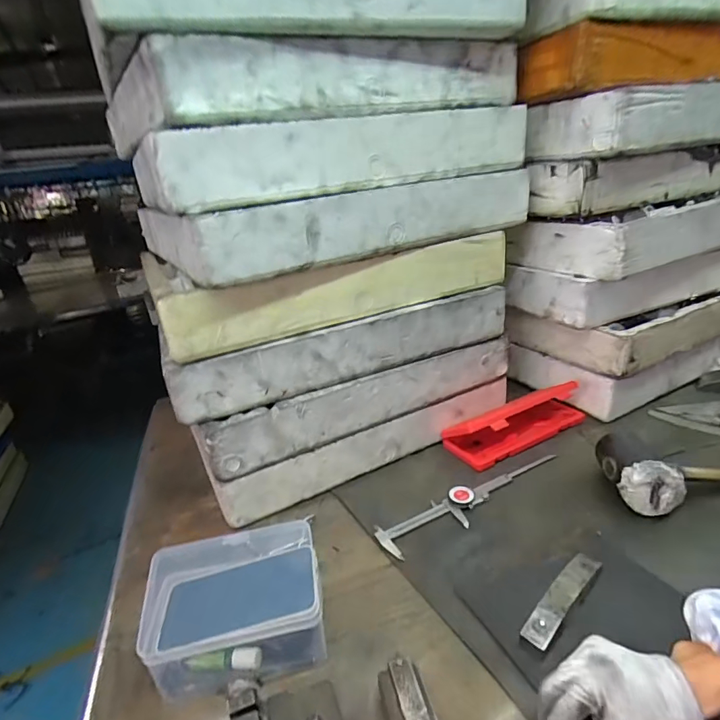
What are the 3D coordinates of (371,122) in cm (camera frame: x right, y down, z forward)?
(1.6, -31.5, 59.2)

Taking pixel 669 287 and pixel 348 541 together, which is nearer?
pixel 348 541

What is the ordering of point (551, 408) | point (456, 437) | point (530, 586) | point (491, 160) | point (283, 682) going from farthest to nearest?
point (551, 408) > point (456, 437) > point (491, 160) > point (530, 586) > point (283, 682)

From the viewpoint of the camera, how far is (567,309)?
78.5 centimetres

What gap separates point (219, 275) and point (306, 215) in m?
0.129

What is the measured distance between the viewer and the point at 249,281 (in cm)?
54.4

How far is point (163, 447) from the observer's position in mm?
883

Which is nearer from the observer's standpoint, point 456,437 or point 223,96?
point 223,96

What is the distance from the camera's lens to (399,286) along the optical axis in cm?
67.4

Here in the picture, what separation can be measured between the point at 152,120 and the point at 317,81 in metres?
0.200

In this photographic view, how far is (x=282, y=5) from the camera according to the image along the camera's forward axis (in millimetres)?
495

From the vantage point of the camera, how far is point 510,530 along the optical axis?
606 mm

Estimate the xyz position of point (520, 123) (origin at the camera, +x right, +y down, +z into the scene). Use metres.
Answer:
(0.253, -0.373, 0.704)

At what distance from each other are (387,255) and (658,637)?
0.560 metres

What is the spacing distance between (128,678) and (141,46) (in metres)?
0.660

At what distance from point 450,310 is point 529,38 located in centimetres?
45.7

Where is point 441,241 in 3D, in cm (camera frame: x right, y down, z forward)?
(12.4, -18.2, 68.3)

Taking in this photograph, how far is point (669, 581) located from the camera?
53.5 cm

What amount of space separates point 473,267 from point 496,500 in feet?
1.213

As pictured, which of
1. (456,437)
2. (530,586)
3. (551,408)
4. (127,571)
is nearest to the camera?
(530,586)

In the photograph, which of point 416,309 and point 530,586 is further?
point 416,309

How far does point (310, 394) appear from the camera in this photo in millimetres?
661

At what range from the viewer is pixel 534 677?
0.443 metres
